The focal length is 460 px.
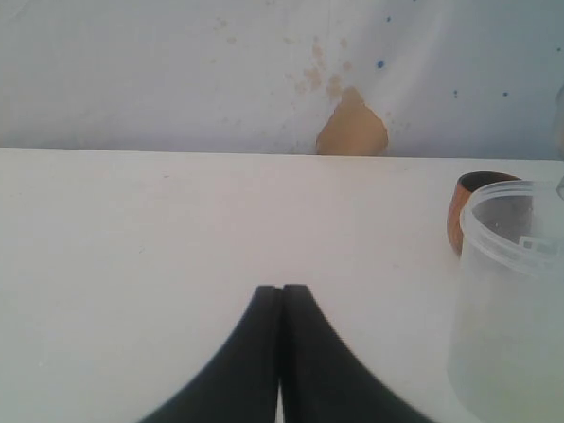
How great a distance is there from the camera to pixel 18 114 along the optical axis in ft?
2.525

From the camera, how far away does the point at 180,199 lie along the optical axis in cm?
60.2

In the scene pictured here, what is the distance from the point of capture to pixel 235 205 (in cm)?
58.5

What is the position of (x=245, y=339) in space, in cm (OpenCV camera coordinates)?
(-0.7, 2.4, 8.9)

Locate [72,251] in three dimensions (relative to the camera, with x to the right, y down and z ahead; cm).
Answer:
(-22.0, 4.1, 49.2)

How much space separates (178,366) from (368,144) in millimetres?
505

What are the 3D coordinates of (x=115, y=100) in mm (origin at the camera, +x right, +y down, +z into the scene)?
(-268, -179, 744)

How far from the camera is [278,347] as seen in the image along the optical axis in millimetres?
96

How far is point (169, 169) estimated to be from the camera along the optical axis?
0.691 m

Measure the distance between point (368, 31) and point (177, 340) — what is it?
1.697 ft

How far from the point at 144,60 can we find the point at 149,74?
2.2 centimetres

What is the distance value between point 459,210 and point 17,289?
424mm

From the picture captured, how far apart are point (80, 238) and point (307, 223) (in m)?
0.252

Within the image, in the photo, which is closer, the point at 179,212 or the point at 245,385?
the point at 245,385

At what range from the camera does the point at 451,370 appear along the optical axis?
1.126 ft

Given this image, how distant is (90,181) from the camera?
653 millimetres

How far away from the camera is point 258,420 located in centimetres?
6.4

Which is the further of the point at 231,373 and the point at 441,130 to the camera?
the point at 441,130

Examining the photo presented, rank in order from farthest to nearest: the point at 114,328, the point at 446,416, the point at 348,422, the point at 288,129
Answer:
the point at 288,129, the point at 114,328, the point at 446,416, the point at 348,422

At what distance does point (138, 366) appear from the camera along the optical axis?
0.352 m

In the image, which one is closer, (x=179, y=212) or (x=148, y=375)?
(x=148, y=375)

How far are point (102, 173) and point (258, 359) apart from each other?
653mm

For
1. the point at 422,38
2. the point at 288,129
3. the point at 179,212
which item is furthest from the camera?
the point at 288,129
